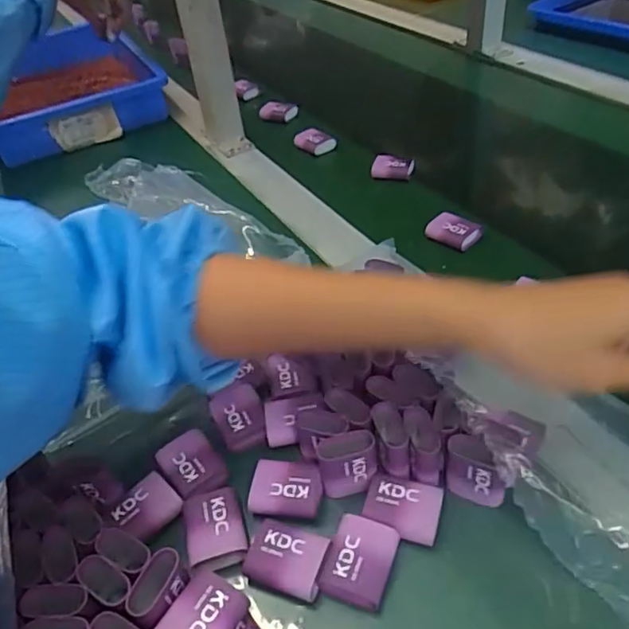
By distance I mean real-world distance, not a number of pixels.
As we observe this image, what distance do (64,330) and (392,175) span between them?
451mm

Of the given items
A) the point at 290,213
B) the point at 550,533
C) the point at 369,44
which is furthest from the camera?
the point at 369,44

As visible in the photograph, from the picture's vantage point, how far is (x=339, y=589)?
0.306 meters

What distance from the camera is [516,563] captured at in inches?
12.45

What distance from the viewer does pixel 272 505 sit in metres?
0.345

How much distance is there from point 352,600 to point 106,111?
2.250ft

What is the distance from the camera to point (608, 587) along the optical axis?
29.4cm

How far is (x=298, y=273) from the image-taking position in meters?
0.322

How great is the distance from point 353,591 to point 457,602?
2.27 inches

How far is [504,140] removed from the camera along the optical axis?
4.095 ft

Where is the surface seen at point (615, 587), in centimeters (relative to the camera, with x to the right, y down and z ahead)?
(15.4, 13.9, 29.3)

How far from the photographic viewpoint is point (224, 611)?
0.285m

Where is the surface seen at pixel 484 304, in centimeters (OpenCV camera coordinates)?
(8.5, -0.5, 28.7)

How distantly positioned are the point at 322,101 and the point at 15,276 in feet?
3.681

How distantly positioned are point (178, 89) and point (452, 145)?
2.145 ft

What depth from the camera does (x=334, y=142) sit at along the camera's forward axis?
0.704 meters

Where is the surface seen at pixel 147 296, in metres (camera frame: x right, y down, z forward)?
(-0.089, -0.010, 0.307)

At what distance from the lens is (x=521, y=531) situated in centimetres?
32.6

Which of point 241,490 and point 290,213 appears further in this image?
point 290,213

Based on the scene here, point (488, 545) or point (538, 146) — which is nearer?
point (488, 545)

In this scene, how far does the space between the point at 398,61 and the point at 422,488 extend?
806 mm

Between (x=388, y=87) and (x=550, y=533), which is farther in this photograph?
(x=388, y=87)

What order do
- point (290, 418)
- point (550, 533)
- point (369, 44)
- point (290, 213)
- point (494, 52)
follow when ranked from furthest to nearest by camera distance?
1. point (369, 44)
2. point (494, 52)
3. point (290, 213)
4. point (290, 418)
5. point (550, 533)
